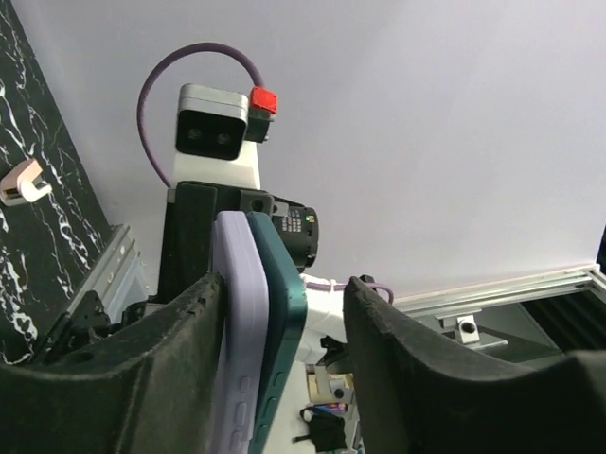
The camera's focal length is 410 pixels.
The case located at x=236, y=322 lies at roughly 128 millimetres from the camera.
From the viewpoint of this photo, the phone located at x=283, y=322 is 129 millimetres away.
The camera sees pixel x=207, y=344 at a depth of 115 millimetres.
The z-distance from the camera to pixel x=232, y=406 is 141 millimetres.
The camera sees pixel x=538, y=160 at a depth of 755 millimetres.
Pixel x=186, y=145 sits 259 millimetres from the camera.
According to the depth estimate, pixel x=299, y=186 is 737 millimetres from the camera.
